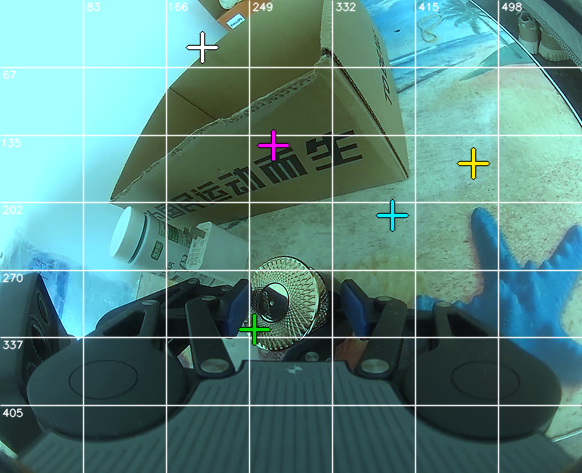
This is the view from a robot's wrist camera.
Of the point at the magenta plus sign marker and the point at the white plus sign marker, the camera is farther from the point at the white plus sign marker.
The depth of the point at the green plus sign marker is 13.9 cm.
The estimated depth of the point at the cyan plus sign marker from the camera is 17.9 cm.
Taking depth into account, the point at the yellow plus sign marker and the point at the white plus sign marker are 135.7 cm apart.
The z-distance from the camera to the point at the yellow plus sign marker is 15.2 cm.
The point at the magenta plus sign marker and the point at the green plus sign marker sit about 10.7 cm from each other.
